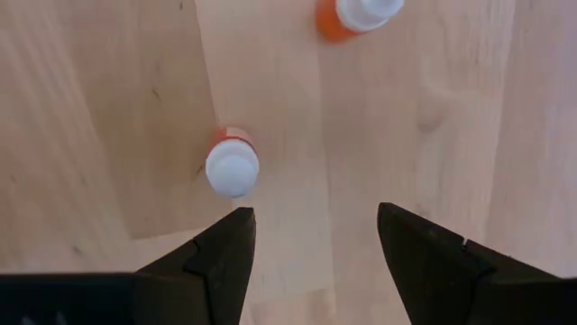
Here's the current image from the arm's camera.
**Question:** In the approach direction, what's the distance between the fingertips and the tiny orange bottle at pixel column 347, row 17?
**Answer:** 0.3 inches

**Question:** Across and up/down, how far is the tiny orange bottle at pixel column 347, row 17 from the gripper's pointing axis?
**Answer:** right: 0.3 inches / up: 2.6 inches

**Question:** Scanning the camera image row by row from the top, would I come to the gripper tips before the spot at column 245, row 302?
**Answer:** yes

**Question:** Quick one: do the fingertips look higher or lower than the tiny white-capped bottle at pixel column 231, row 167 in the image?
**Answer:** lower

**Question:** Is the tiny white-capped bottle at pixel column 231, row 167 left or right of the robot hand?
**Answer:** left

